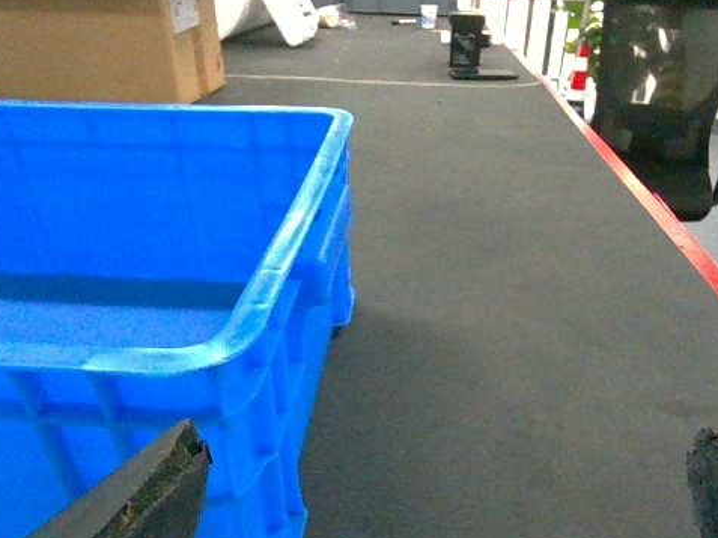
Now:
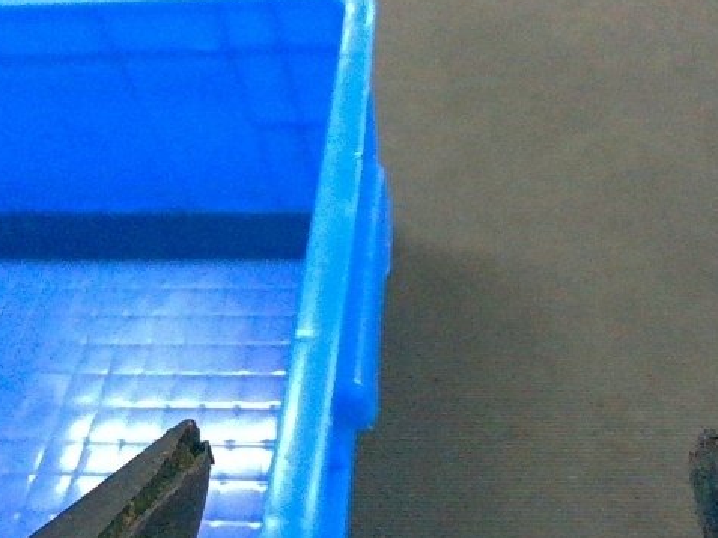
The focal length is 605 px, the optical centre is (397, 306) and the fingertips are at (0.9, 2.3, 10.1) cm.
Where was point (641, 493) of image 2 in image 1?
[540, 463]
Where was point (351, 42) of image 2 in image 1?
[333, 135]
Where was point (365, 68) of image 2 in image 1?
[338, 150]
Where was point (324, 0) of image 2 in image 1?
[321, 116]
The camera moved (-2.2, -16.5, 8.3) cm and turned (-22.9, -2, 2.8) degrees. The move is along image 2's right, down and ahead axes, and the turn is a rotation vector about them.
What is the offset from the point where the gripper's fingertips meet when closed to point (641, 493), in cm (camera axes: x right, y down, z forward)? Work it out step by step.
In image 1: (540, 463)
Lens distortion: small
Corrected for the turn = (540, 463) rotated by (22.9, 2, -2.8) degrees = (561, 210)
Shift in y = 210 − 493 = -283 px
Pixels from centre = 210 − 306 = -96 px
Depth = (focal length × move down − pixels from centre × move ahead) / shift = (605 × (-16.5) − (-96) × 8.3) / (-283) = (-9982.5 − (-796.8)) / (-283) = -9185.7 / (-283) = 32.5 cm
Right of the camera ≈ 13.2 cm
Down from the camera ≈ 10.1 cm
Offset = (right, down, depth) − fingertips = (13.2, 10.1, 32.5) − (0.9, 2.3, 10.1) = (12.3, 7.8, 22.4) cm
Between the fingers? no
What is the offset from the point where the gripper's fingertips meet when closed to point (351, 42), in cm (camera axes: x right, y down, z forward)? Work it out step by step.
In image 1: (333, 135)
Lens distortion: small
Corrected for the turn = (333, 135) rotated by (22.9, 2, -2.8) degrees = (325, -173)
Shift in y = -173 − 42 = -215 px
Pixels from centre = -173 − 306 = -479 px
Depth = (focal length × move down − pixels from centre × move ahead) / shift = (605 × (-16.5) − (-479) × 8.3) / (-215) = (-9982.5 − (-3975.7)) / (-215) = -6006.8 / (-215) = 27.9 cm
Right of the camera = (x − centre x) × depth / focal length = (351 − 397) × 27.9 / 605 = -2.1 cm
Down from the camera = (y − centre y) × depth / focal length = (42 − 306) × 27.9 / 605 = -12.2 cm
Offset = (right, down, depth) − fingertips = (-2.1, -12.2, 27.9) − (0.9, 2.3, 10.1) = (-3.0, -14.5, 17.8) cm
Between the fingers? no
